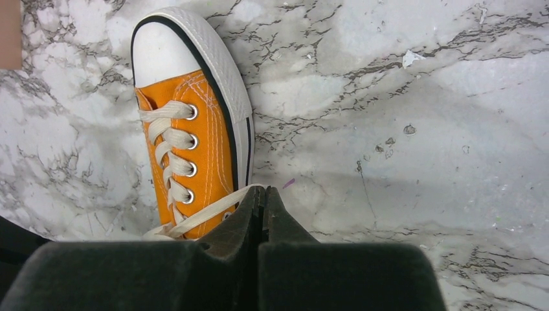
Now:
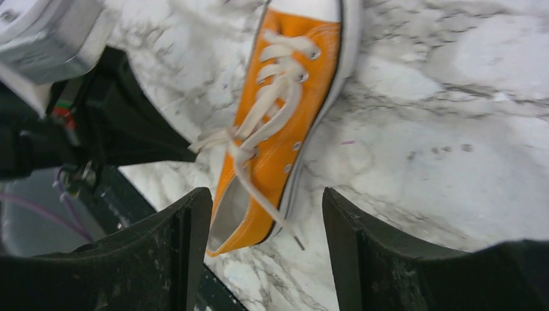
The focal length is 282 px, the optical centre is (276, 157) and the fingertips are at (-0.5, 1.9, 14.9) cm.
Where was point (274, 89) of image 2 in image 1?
[171, 168]
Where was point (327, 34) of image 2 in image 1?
[194, 85]
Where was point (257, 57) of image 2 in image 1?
[149, 141]
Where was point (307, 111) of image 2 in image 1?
[217, 174]
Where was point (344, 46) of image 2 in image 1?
[220, 90]
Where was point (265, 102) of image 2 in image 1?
[173, 185]
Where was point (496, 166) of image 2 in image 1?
[451, 134]
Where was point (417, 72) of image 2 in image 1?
[313, 76]
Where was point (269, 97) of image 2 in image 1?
[173, 179]
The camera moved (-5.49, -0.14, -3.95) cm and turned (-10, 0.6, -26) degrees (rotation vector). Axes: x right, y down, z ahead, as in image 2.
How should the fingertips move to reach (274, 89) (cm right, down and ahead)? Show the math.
In image 1: (171, 168)
Lens distortion: small
Without the rotation = (171, 168) rotated by (10, -0.6, 26) degrees = (182, 71)
Parallax in x = 182 - 274 = -92 px
Pixels from centre = 182 - 276 = -94 px
Depth = (focal length * move right - pixels from centre * move ahead) / parallax = (282 * (-5.49) - (-94) * (-3.95)) / (-92) = (-1548.18 - 371.3) / (-92) = -1919.48 / (-92) = 20.9 cm
Right of the camera = (x - centre x) * depth / focal length = (274 - 276) * 20.9 / 282 = -0.1 cm
Down from the camera = (y - centre y) * depth / focal length = (89 - 157) * 20.9 / 282 = -5.0 cm
From the fingertips = (right, down, depth) - fingertips = (-0.1, -5.0, 20.9) - (-0.5, 1.9, 14.9) = (0.4, -6.9, 6.0) cm
Between the fingers? no
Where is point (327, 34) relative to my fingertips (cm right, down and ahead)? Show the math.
In image 1: (194, 85)
Lens distortion: small
Without the rotation = (194, 85) rotated by (10, -0.6, 26) degrees = (239, -2)
Parallax in x = 239 - 327 = -88 px
Pixels from centre = 239 - 276 = -37 px
Depth = (focal length * move right - pixels from centre * move ahead) / parallax = (282 * (-5.49) - (-37) * (-3.95)) / (-88) = (-1548.18 - 146.15) / (-88) = -1694.33 / (-88) = 19.3 cm
Right of the camera = (x - centre x) * depth / focal length = (327 - 276) * 19.3 / 282 = 3.5 cm
Down from the camera = (y - centre y) * depth / focal length = (34 - 157) * 19.3 / 282 = -8.4 cm
From the fingertips = (right, down, depth) - fingertips = (3.5, -8.4, 19.3) - (-0.5, 1.9, 14.9) = (4.0, -10.3, 4.4) cm
Between the fingers? no
